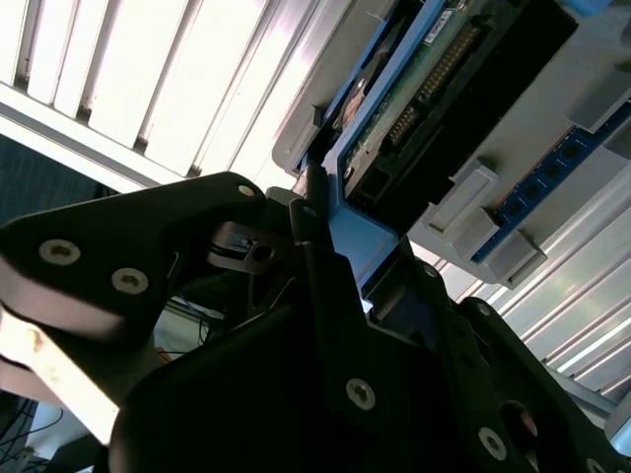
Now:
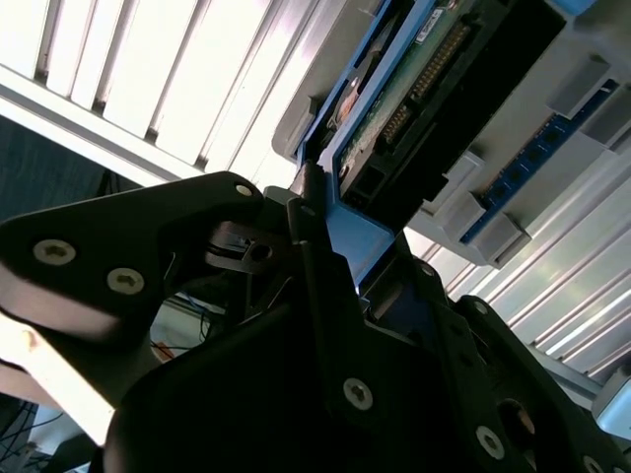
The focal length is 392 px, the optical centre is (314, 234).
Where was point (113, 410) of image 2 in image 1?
on the gripper
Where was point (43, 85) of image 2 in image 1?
[24, 92]
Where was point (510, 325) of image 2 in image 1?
[522, 339]
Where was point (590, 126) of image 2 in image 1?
[613, 141]
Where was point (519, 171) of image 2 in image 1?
[535, 187]
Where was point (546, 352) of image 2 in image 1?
[558, 369]
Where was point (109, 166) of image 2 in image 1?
[96, 177]
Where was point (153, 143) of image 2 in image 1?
[142, 153]
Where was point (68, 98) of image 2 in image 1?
[51, 105]
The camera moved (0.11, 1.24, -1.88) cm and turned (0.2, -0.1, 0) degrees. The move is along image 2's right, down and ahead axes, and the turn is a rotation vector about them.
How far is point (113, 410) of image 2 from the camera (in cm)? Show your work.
Same point in image 1: it moves with the camera, so can't triangulate
Depth ≈ 6.0 cm
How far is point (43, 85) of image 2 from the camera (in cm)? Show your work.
Same point in image 1: (24, 92)
Lens distortion: small
Without the rotation = (24, 92) rotated by (-0.2, 0.1, 0) degrees = (25, 94)
Shift in x = 25 − 43 = -18 px
Pixels from centre = 25 − 314 = -289 px
Depth = (focal length × move right − pixels from centre × move ahead) / shift = (392 × 0.11 − (-289) × (-1.88)) / (-18) = (43.12 − 543.32) / (-18) = -500.2 / (-18) = 27.8 cm
